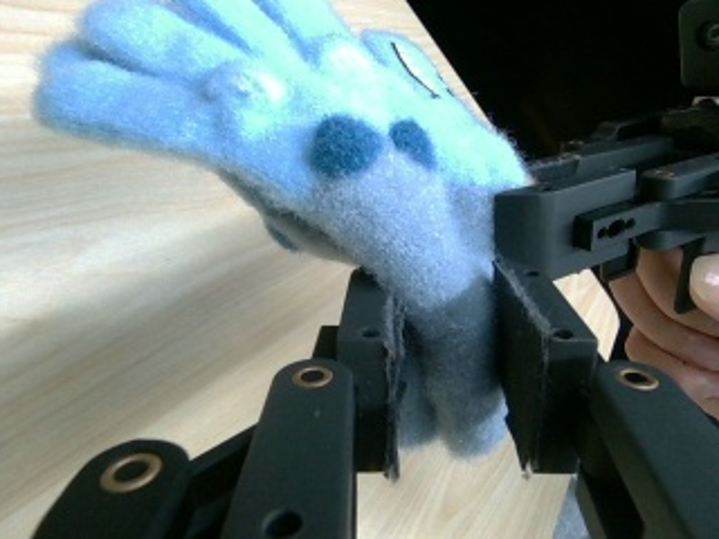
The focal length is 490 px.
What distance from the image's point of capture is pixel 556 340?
6.8 centimetres

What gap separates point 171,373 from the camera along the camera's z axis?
187mm

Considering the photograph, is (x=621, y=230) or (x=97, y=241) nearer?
(x=621, y=230)

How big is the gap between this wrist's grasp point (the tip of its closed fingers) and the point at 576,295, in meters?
0.386

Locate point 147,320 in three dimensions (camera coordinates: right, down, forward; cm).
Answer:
(-8.0, 1.9, 19.1)

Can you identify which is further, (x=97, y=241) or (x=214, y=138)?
(x=97, y=241)

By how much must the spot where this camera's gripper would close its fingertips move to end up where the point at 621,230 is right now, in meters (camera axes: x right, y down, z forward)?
(0.045, -0.016, 0.004)

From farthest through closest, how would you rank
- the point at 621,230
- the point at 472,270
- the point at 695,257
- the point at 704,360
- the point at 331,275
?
the point at 331,275, the point at 704,360, the point at 695,257, the point at 621,230, the point at 472,270

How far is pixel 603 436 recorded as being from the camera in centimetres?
6.1

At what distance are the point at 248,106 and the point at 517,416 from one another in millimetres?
69

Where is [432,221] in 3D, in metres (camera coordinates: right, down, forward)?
(0.014, -0.009, 0.091)

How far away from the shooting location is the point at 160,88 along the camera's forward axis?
0.274 ft

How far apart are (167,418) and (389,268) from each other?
0.416 feet

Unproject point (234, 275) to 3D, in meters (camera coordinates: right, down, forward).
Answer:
(-0.056, 0.003, 0.225)

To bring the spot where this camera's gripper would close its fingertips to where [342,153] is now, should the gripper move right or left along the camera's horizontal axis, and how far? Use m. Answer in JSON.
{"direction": "left", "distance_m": 0.023}

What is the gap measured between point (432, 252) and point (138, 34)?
6.3cm

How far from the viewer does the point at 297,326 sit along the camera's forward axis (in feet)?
0.764

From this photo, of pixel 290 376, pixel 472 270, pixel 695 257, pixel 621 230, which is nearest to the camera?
pixel 290 376

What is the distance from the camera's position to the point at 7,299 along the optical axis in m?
0.167

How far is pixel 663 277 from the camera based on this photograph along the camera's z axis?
177 mm

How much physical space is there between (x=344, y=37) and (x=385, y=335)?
2.30 inches

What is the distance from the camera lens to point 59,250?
18.4cm

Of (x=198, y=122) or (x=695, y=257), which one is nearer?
(x=198, y=122)

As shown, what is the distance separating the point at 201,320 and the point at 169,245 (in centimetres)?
3.5

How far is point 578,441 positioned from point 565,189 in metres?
0.049

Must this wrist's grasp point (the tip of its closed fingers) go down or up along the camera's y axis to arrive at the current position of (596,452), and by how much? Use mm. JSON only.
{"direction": "down", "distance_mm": 19}

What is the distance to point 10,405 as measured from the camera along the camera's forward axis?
0.505 feet
